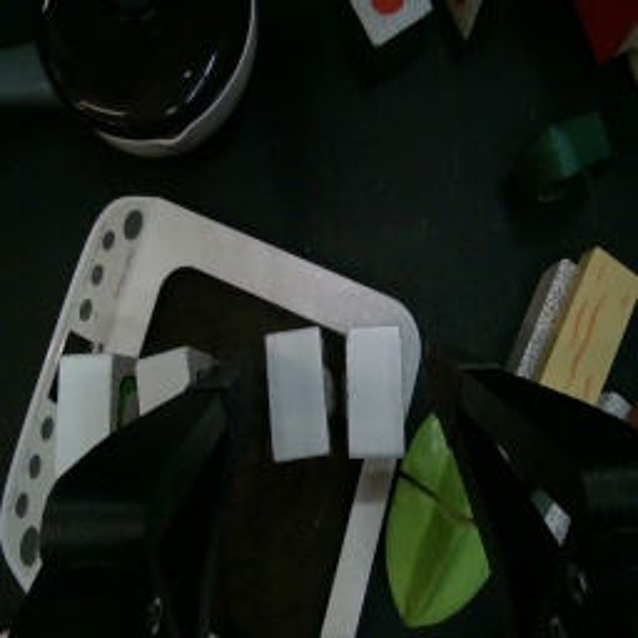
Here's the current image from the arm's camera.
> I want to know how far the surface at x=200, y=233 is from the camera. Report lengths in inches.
Looks like 8.1 in.
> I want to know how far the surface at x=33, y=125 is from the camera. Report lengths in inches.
Looks like 9.6 in.
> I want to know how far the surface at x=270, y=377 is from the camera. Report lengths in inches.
Looks like 5.9 in.
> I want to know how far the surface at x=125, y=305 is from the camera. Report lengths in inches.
Looks like 7.8 in.
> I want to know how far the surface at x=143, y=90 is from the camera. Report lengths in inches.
Looks like 8.2 in.
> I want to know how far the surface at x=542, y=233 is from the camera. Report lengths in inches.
Looks like 8.7 in.
